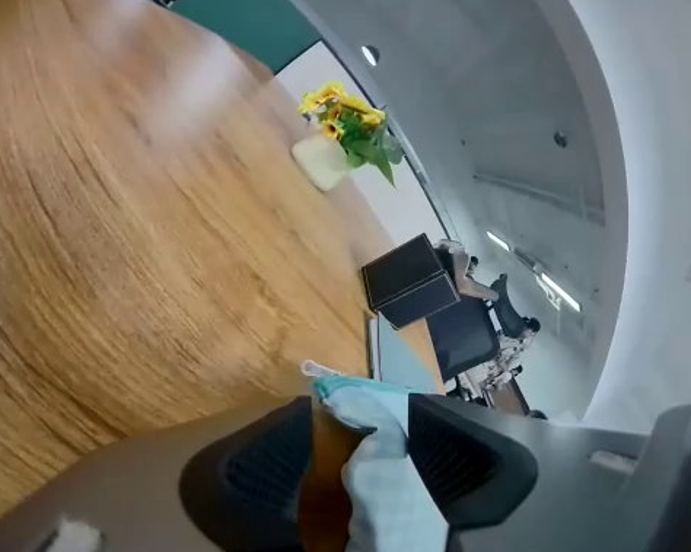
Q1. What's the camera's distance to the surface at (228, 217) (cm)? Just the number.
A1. 15.9

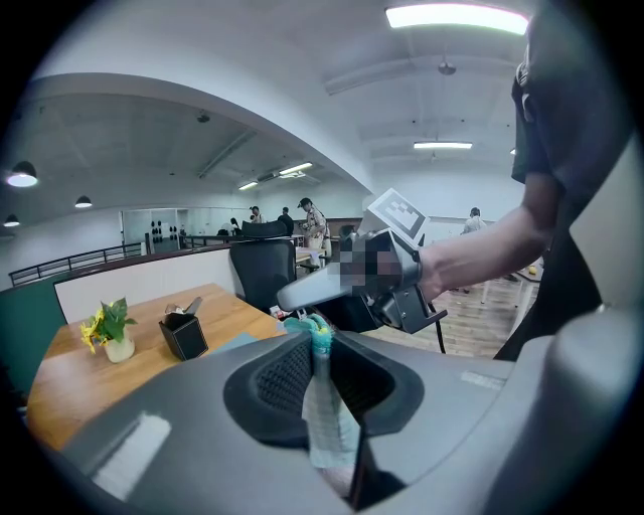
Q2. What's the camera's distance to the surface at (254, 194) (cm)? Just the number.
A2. 554.9

